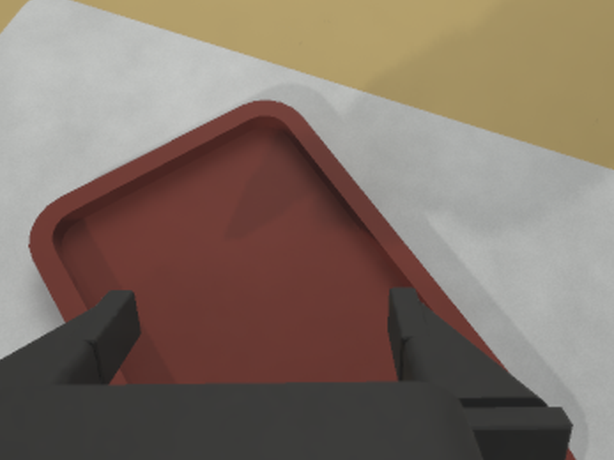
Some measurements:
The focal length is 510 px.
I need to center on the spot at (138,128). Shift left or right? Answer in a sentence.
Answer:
Pretty sure it's left.
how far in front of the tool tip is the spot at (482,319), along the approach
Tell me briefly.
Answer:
Looks like 3 centimetres.
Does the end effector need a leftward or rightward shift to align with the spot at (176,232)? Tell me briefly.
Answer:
My answer: left.
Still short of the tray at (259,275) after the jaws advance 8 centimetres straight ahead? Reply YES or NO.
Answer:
NO.
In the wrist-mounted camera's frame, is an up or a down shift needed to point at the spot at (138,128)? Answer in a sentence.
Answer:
Head up to aim at the spot at (138,128).
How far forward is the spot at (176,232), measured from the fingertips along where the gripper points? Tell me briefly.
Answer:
5 centimetres.
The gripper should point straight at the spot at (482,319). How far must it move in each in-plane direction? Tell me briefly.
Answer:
Just 8 centimetres to the right and 2 centimetres down.
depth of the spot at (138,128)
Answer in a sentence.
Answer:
I'd say 21 centimetres.
